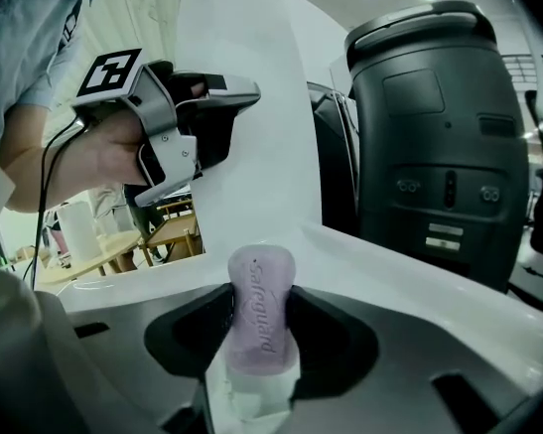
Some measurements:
When pixel <282, 125> and pixel <320, 218> are compared by distance to the camera, the closer is pixel <282, 125>.
Along the camera's viewing axis, pixel <392, 224> is 12.0 in out.
Pixel <217, 241> lies at roughly 12.1 in from the camera.
The distance from pixel <217, 241> to pixel <392, 224> is 15.8 in.
From the viewpoint of this photo, pixel <293, 111> is 12.3 in away.
The estimated depth of pixel <268, 118> from the camera is 11.8 in.
The estimated depth of pixel <259, 173> from the camera is 12.5 in.
